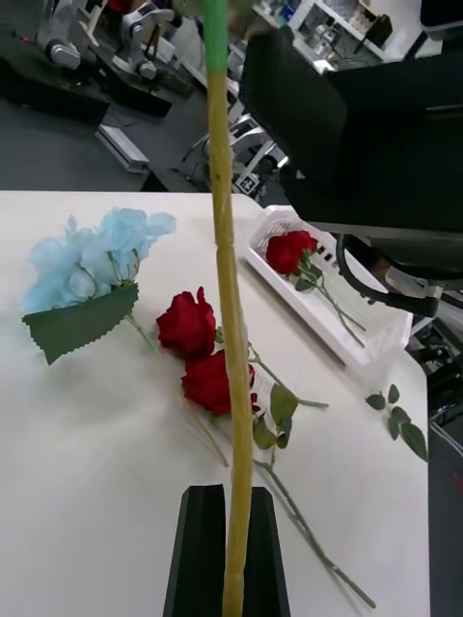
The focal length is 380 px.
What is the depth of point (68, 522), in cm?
27.6
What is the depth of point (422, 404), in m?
0.854
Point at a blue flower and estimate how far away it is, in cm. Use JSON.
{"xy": [76, 266], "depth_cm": 32.7}
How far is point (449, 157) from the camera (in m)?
0.129
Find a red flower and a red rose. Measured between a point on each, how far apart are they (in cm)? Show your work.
Red flower: pixel (285, 254), depth ≈ 80.8 cm
Red rose: pixel (188, 329), depth ≈ 44.0 cm
Gap in the image plane ≈ 21.7 cm
Depth gap = 80.8 − 44.0 = 36.8 cm
Straight-line distance = √(gap in the image plane² + depth gap²) = √(21.7² + 36.8²) = 42.7 cm
